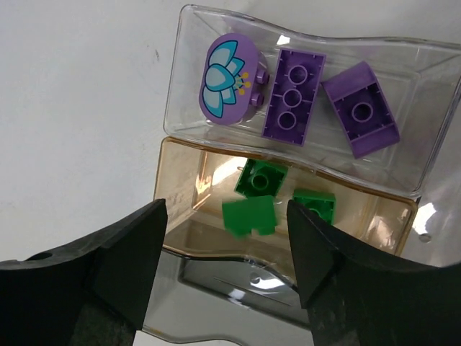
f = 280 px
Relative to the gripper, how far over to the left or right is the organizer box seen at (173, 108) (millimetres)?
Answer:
left 51 mm
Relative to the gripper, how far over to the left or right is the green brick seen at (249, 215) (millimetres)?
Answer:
right 15 mm
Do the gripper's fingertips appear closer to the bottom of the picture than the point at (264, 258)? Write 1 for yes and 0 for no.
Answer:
0
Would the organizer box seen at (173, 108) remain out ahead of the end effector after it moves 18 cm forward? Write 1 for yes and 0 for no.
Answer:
0
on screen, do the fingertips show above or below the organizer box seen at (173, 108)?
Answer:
below
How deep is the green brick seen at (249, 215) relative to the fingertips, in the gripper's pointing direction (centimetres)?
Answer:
3.2 cm
